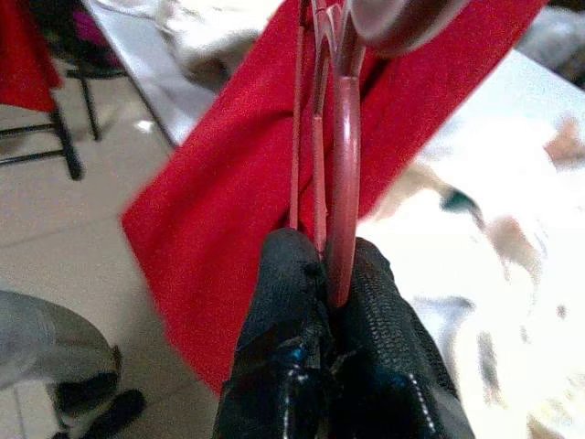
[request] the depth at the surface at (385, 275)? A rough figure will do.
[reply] The surface at (385, 275) lies at roughly 7 centimetres from the camera.
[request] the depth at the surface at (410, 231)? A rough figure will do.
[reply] The surface at (410, 231) lies at roughly 25 centimetres from the camera.
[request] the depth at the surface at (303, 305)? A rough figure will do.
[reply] The surface at (303, 305) lies at roughly 6 centimetres from the camera.
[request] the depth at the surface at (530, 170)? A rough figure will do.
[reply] The surface at (530, 170) lies at roughly 33 centimetres from the camera.
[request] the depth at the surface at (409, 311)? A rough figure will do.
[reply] The surface at (409, 311) lies at roughly 7 centimetres from the camera.
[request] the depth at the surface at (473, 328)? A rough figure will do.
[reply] The surface at (473, 328) lies at roughly 23 centimetres from the camera.
